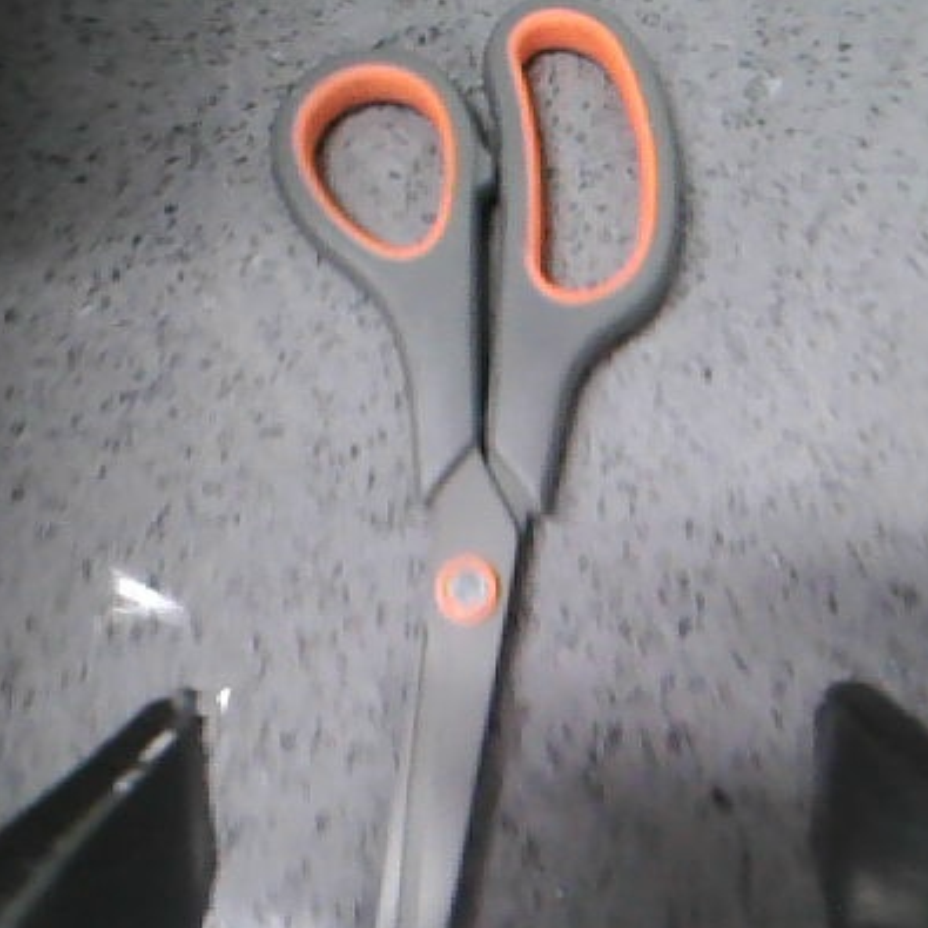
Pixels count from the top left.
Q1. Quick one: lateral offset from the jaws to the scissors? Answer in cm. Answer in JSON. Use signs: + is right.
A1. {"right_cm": 0.4}

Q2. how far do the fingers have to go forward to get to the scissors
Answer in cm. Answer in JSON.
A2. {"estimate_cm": 10.7}

